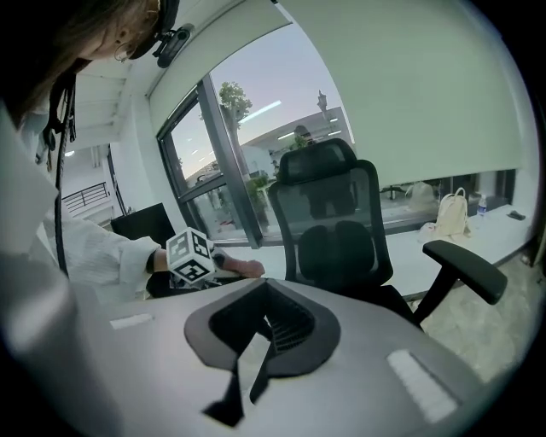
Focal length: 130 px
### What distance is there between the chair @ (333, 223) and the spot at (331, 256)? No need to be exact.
Straight line: 6 inches.

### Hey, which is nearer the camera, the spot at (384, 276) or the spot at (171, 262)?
Should be the spot at (171, 262).

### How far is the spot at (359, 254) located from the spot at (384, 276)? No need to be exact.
Approximately 6 inches.

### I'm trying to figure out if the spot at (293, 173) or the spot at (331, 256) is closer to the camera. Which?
the spot at (331, 256)

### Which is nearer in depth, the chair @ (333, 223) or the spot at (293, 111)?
It's the chair @ (333, 223).

